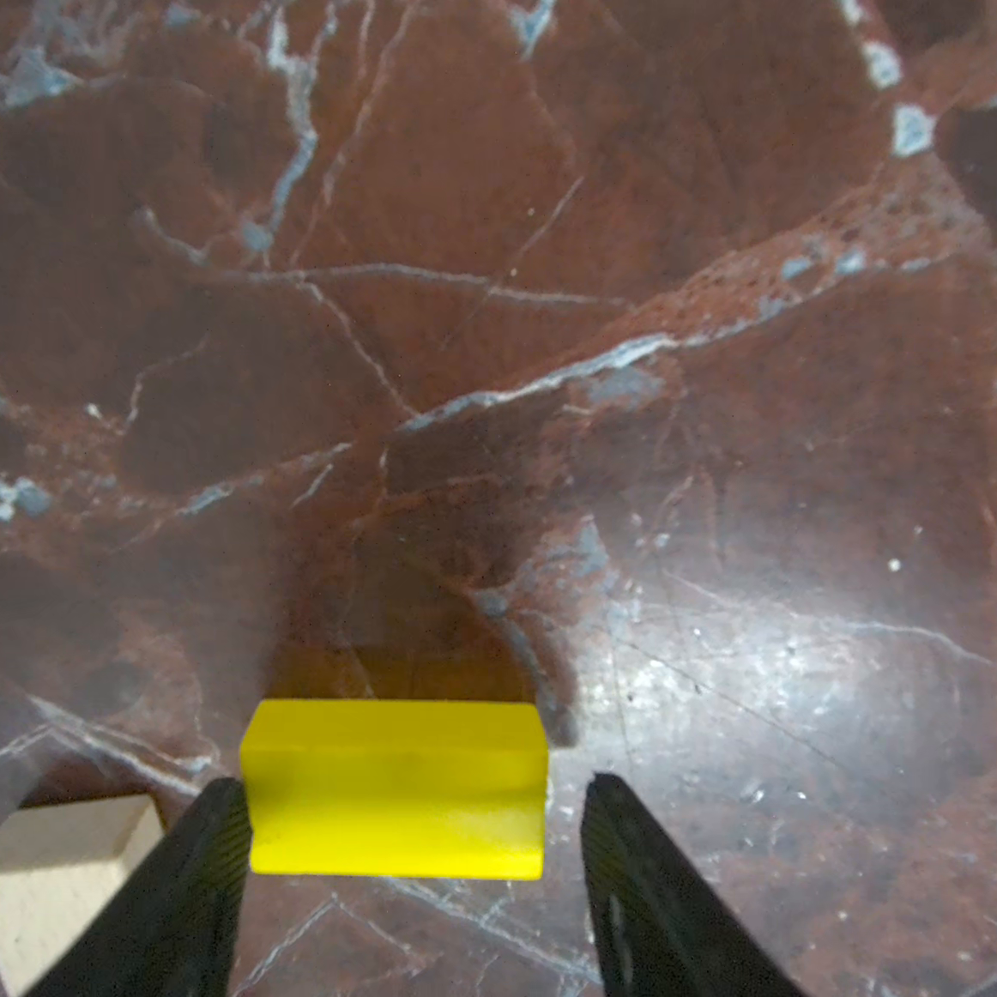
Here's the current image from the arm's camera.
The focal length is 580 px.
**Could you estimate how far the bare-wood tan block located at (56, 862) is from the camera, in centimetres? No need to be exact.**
10 cm

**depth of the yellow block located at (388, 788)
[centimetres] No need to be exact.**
9 cm

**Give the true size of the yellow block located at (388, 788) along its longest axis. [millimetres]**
48 mm

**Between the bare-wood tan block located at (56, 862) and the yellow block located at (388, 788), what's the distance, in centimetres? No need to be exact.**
6 cm

